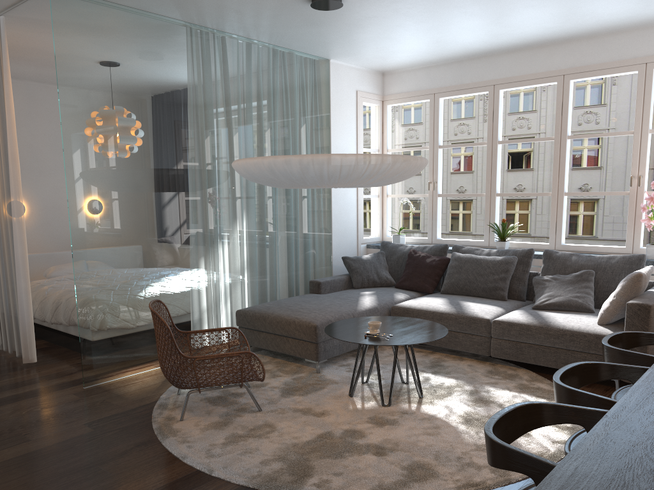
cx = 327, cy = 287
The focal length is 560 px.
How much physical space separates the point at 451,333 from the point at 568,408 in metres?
2.80

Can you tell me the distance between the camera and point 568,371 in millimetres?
2337

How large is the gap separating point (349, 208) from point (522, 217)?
5813cm

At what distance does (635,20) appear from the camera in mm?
4697

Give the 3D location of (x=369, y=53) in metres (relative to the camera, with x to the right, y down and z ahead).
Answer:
(0.43, -2.35, 5.68)

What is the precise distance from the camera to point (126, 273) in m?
4.36

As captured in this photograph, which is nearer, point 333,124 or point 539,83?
point 539,83

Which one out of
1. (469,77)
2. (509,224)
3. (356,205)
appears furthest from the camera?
(509,224)

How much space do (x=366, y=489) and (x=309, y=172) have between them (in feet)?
6.56

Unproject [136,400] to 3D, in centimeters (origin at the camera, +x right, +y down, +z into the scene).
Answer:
(-133, 79, 393)

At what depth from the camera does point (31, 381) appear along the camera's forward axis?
4.36 metres

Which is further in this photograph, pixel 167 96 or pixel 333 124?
pixel 333 124

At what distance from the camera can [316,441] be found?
10.5 feet

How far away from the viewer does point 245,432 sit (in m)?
3.34

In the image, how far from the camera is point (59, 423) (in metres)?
3.54

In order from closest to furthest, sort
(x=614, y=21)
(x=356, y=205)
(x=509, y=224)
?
1. (x=614, y=21)
2. (x=356, y=205)
3. (x=509, y=224)

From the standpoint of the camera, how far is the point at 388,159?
12.0 feet

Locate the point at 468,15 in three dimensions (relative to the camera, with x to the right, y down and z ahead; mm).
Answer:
(1127, -2168, 4500)

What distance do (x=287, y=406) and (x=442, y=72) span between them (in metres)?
4.18

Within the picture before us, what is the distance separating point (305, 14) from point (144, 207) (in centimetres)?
197

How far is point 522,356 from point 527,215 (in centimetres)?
5959

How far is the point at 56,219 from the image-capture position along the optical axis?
23.5 feet

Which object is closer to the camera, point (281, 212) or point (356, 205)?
point (281, 212)
